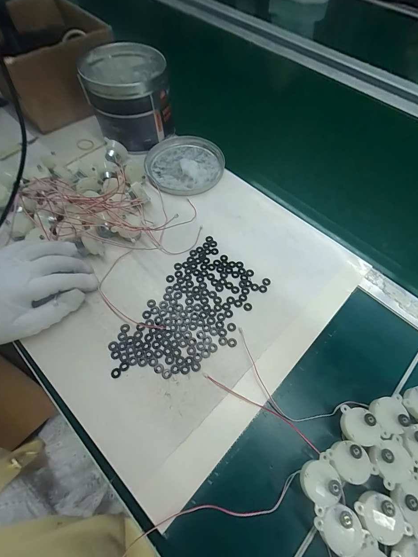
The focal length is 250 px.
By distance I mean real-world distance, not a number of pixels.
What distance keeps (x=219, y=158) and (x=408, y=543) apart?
49.9 cm

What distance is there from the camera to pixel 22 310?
0.278m

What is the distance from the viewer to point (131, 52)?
0.434 m

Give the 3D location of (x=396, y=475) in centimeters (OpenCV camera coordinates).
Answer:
(16.5, 17.3, 20.5)

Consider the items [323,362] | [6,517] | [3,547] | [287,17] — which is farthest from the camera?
[287,17]

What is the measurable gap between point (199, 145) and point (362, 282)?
352 millimetres

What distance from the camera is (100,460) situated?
23.6 centimetres

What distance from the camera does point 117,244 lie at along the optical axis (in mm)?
354

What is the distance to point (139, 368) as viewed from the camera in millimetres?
277

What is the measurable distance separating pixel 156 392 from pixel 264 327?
0.142 metres

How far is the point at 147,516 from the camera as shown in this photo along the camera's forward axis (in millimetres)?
213

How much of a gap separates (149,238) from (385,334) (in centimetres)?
32.8

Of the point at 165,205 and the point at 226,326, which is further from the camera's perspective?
the point at 165,205

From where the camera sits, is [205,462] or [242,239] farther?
[242,239]

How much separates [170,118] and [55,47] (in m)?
0.183

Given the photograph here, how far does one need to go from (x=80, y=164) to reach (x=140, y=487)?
1.437 ft

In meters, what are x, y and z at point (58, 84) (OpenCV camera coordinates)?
(-0.240, -0.310, 0.431)

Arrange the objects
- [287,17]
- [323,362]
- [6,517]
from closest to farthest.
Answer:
[6,517]
[323,362]
[287,17]

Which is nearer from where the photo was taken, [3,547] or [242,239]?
[3,547]

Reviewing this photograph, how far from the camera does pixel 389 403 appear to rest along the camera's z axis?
0.234 meters

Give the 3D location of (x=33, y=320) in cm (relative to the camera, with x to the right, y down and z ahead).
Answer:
(-19.0, 4.7, 27.9)

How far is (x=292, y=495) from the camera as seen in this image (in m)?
0.217

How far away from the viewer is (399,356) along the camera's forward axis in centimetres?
27.9
